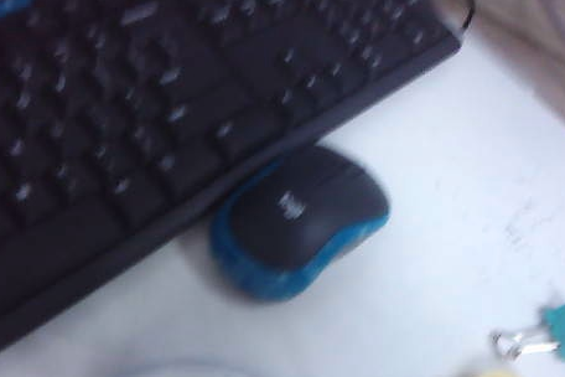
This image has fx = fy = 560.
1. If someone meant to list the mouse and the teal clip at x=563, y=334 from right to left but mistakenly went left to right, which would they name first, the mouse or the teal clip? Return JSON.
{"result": "the mouse"}
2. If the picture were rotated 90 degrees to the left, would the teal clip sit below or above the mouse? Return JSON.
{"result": "above"}
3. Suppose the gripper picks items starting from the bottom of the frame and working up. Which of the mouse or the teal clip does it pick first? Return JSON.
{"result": "the teal clip"}
